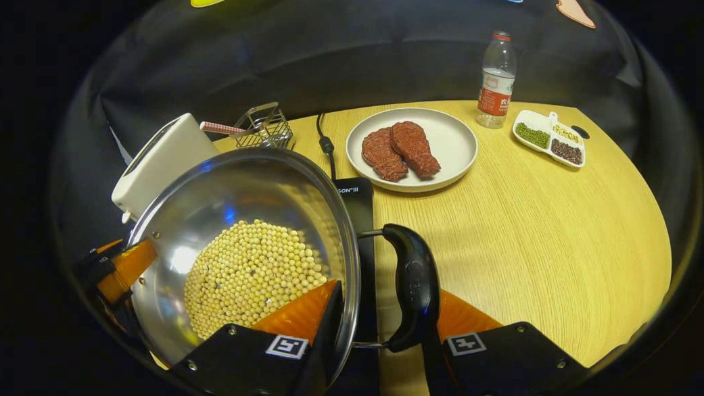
Input: Where in the image can you see a divided dish?
Output: [549, 139]
Input: Point to the wooden table.
Output: [547, 230]
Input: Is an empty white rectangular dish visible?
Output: no
Input: What's the range from the camera to the steel pot at [243, 183]? (Unit: meters)
Output: From the viewpoint of this photo, the steel pot at [243, 183] is 0.204 m away.
Input: Find the black induction cooktop and give the pixel.
Output: [358, 207]
